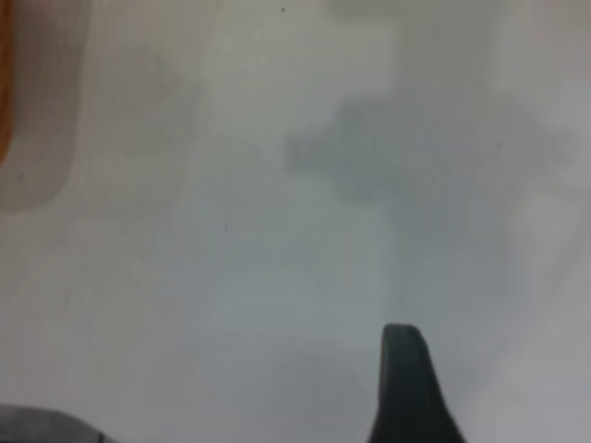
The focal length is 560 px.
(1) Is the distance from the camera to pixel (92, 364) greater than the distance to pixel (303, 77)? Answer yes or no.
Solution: Yes.
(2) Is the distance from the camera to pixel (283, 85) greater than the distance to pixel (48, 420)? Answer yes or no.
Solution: No.
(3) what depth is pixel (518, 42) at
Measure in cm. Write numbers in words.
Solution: Twenty-nine centimetres.
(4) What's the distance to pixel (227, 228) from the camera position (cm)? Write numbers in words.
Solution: Thirty-three centimetres.
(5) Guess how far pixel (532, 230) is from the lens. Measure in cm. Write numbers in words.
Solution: Thirty-three centimetres.
